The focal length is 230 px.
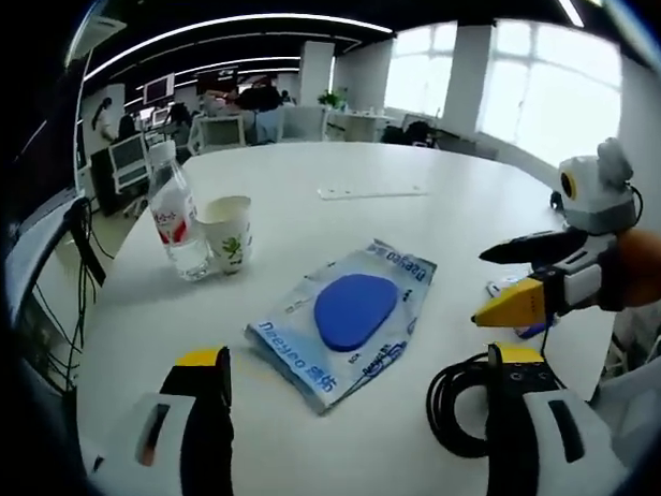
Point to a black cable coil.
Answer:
(458, 402)

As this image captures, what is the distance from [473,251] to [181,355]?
0.46 meters

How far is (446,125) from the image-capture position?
2.57 metres

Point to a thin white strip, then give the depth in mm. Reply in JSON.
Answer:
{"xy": [370, 192], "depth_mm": 508}

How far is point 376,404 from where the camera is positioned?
16.1 centimetres

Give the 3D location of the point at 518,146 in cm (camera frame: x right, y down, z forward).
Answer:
(205.0, -116.3, 168.5)

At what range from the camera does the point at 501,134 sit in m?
1.86

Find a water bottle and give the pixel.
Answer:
(177, 219)

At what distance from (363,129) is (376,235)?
340.9cm

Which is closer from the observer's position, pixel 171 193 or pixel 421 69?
pixel 171 193

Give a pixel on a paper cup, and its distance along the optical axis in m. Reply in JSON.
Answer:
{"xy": [228, 233], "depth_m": 0.244}

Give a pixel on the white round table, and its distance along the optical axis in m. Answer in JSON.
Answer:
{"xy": [447, 214], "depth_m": 0.454}

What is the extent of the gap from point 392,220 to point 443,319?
0.22 m

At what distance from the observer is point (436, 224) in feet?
1.34

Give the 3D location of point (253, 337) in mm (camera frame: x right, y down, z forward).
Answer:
(-72, 82, 191)

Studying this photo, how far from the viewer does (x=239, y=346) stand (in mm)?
202

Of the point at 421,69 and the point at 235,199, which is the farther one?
the point at 421,69

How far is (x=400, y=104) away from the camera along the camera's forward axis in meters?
3.45

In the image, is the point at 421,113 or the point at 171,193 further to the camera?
the point at 421,113

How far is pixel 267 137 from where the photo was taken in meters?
1.78

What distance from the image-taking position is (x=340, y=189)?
20.10 inches

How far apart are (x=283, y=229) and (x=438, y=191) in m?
0.43
